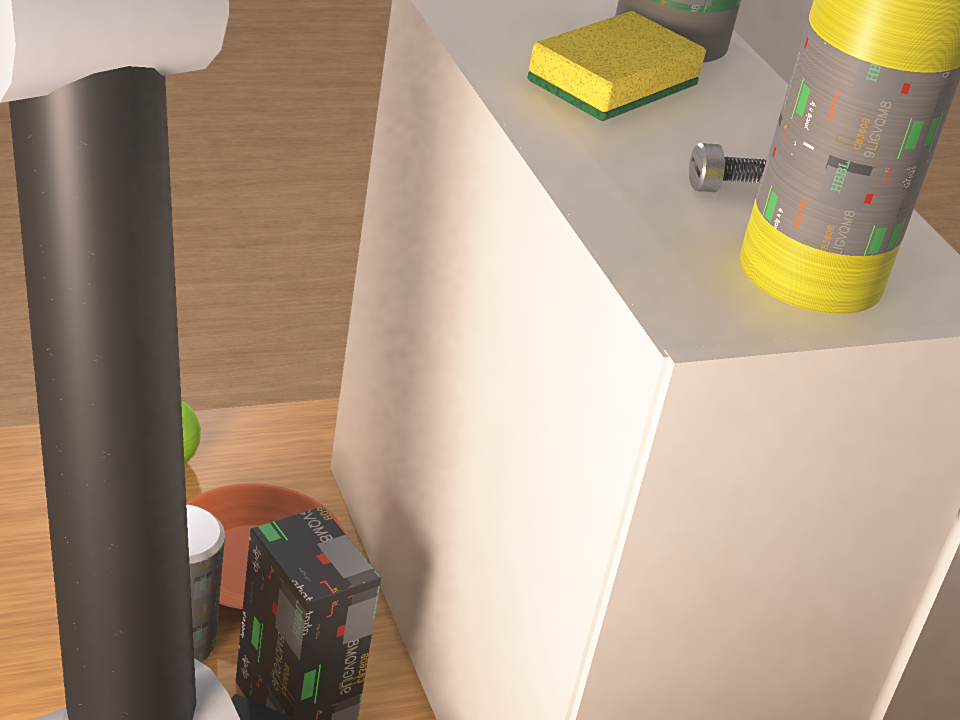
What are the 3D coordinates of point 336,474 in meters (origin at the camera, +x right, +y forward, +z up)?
(-0.131, 1.506, -0.105)

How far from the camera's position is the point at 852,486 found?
3.291ft

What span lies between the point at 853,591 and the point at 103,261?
20.72 inches

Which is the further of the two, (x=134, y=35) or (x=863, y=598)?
(x=863, y=598)

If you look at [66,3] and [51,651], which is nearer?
[66,3]

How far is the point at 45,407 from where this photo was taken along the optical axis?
0.915 meters

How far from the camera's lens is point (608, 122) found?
110.5 centimetres

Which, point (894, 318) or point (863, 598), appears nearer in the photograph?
point (894, 318)

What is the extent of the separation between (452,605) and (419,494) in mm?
98

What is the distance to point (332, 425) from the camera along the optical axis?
1574mm

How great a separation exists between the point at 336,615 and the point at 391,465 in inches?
7.94

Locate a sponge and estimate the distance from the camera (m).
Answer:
(615,65), 1.111 m

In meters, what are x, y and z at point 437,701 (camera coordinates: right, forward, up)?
(-0.033, 1.292, -0.268)

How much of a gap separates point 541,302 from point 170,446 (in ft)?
0.825

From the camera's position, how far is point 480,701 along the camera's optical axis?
1201 mm

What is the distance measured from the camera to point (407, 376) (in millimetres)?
1294

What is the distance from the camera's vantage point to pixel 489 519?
1153 millimetres

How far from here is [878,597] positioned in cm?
108.4
